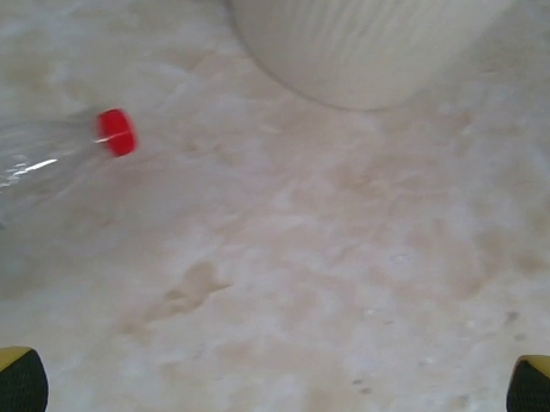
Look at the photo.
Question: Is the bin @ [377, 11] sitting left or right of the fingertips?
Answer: Right

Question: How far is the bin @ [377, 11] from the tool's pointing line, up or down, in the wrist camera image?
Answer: Up: 5.1 cm

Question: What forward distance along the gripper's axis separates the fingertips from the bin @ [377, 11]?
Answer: Approx. 25.9 cm

